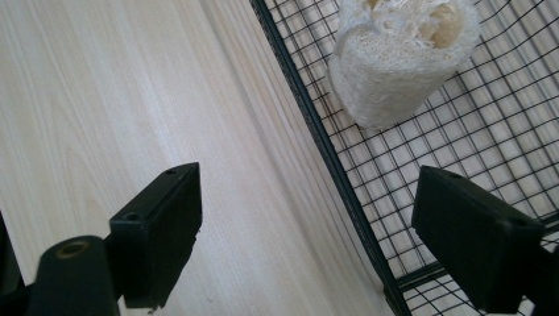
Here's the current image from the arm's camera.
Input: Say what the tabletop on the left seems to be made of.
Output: It seems to be made of light-coloured wood or a wood-look laminate.
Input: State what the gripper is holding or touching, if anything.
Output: Nothing
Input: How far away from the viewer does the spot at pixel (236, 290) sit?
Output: 7.8 inches
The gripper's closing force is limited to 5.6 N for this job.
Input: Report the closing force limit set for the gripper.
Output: 5.6 N
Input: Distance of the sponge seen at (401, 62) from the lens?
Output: 4.5 inches
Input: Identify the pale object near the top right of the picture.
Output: It is a piece of loofah sponge.
